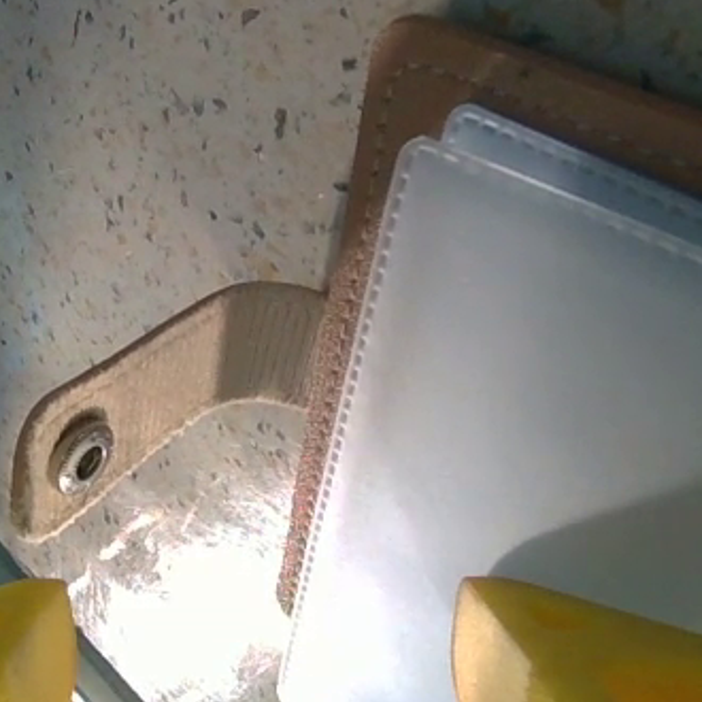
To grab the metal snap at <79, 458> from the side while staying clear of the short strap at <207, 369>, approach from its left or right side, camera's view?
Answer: Left.
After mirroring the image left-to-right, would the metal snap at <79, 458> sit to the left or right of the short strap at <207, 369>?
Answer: Right.
